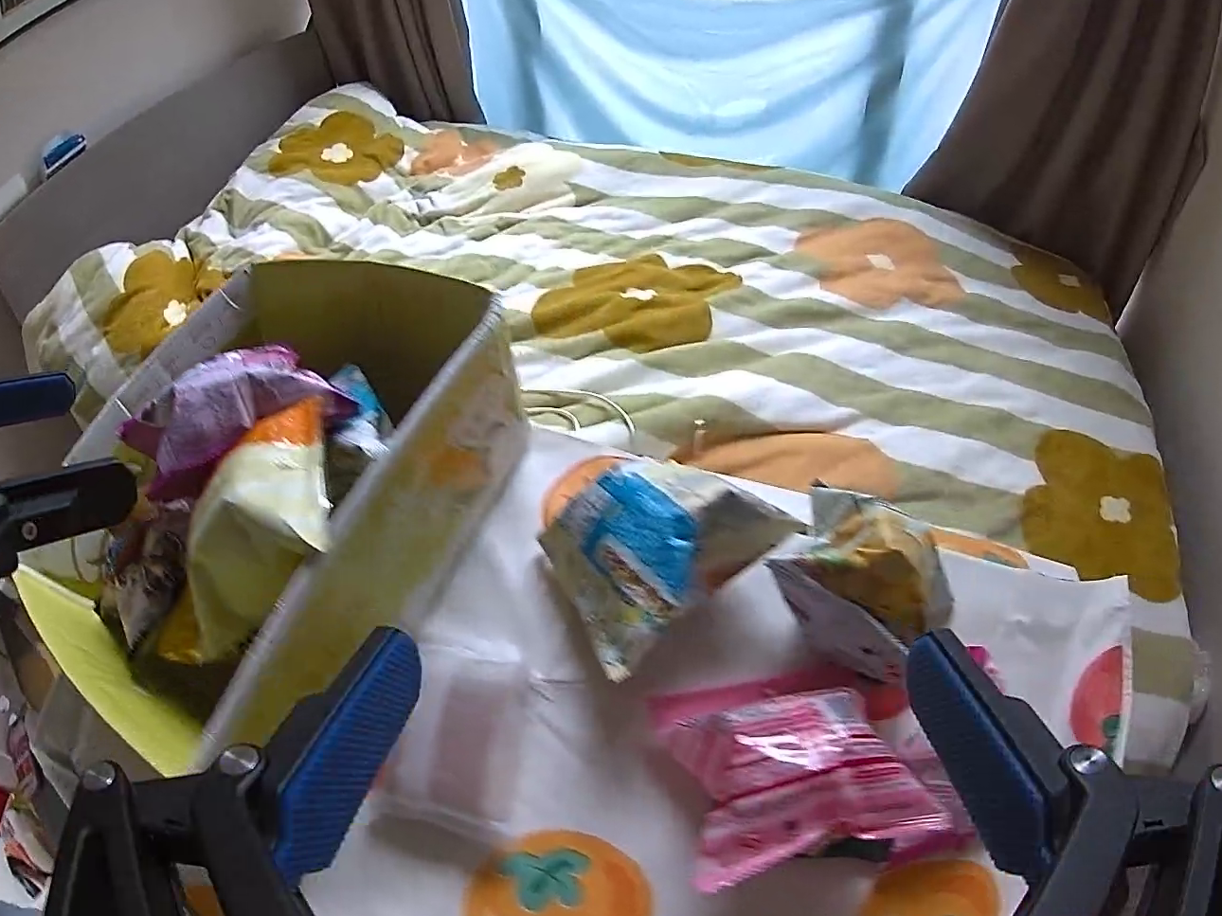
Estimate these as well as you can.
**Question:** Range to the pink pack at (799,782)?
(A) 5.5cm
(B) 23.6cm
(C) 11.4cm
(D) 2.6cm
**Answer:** B

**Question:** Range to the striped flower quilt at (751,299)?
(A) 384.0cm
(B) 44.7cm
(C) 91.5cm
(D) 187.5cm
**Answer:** C

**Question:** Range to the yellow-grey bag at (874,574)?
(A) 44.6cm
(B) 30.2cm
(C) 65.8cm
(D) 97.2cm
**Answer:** B

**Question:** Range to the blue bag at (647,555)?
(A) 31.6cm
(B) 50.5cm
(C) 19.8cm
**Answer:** A

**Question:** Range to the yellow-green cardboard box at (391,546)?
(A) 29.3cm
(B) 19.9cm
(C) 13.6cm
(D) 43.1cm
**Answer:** A

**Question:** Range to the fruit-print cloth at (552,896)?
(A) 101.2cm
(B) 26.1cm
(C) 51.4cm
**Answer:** B

